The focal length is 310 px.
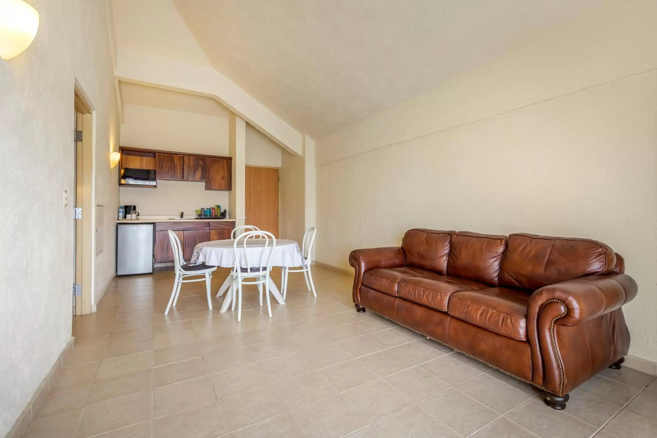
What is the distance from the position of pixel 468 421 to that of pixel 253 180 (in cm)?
678

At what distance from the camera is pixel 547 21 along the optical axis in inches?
100

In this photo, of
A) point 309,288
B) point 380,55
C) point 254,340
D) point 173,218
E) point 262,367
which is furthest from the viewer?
point 173,218

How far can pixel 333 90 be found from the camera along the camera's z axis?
455cm

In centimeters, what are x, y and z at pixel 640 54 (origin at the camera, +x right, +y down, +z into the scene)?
(217, -115, 218)

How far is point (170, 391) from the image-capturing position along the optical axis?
1.88 metres

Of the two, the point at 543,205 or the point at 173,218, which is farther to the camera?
the point at 173,218

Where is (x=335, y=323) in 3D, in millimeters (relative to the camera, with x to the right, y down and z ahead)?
(65, 1020, 3059)

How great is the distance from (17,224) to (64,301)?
101 centimetres

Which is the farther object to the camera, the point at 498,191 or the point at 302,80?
the point at 302,80

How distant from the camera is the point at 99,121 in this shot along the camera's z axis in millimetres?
3555

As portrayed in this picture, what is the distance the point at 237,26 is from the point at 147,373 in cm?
420

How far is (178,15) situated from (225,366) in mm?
5027

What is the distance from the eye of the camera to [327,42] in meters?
3.77

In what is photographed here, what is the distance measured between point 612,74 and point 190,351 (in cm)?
380

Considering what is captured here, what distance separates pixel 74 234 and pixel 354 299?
2.83m

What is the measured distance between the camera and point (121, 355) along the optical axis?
235 centimetres

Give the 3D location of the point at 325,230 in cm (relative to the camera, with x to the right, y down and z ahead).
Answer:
(-5, 21, 607)

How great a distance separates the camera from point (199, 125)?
6781mm

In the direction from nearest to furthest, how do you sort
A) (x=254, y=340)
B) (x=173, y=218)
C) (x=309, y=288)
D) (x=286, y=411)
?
(x=286, y=411) → (x=254, y=340) → (x=309, y=288) → (x=173, y=218)

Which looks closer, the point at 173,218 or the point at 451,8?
the point at 451,8

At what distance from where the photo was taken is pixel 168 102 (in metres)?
6.14

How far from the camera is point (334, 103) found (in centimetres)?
483
